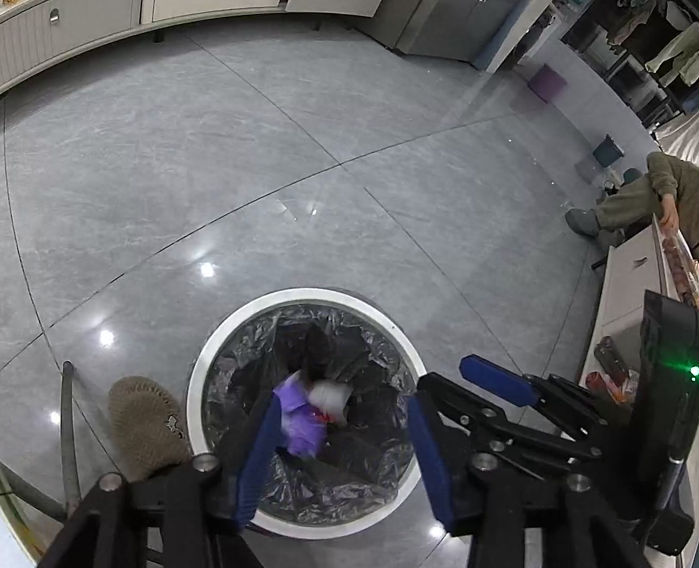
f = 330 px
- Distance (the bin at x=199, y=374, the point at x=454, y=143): 1216 mm
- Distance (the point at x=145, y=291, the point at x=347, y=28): 1747 mm
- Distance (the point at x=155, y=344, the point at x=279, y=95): 823 mm
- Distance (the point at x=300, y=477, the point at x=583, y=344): 1086 mm
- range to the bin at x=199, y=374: 258 mm
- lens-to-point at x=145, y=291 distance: 515 mm
